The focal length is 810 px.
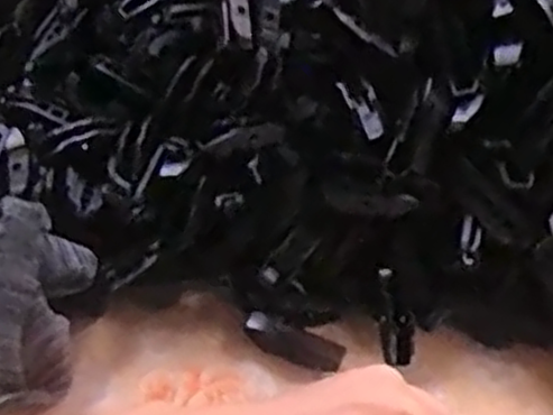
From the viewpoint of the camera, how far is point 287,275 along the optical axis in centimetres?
44.2

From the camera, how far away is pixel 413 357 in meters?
0.437

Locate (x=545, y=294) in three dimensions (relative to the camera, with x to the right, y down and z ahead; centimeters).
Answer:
(13.9, 4.6, 44.2)

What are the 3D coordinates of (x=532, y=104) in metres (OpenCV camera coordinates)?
(0.133, -0.053, 0.456)

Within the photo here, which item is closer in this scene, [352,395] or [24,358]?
[352,395]

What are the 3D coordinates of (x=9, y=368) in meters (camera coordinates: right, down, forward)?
(-0.128, 0.077, 0.373)

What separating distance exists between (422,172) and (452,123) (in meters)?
0.031

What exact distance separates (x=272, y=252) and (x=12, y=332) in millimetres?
144

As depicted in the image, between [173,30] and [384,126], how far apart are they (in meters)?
0.132

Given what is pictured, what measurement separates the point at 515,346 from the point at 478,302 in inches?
1.37

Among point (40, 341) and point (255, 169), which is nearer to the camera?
point (40, 341)

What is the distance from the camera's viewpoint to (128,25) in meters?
0.482

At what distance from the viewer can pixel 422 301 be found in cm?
44.9

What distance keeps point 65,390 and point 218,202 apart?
12.8 centimetres

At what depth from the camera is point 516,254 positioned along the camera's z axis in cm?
43.8

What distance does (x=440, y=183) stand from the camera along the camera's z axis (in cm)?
45.2

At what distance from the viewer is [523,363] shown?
0.451 meters

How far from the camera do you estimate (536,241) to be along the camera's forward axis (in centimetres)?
43.5

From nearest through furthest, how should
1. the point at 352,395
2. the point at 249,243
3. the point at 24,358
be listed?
1. the point at 352,395
2. the point at 24,358
3. the point at 249,243

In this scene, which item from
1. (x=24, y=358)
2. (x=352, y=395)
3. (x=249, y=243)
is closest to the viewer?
(x=352, y=395)

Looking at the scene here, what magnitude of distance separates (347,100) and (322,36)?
42 mm

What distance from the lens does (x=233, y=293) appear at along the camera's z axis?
0.435 meters
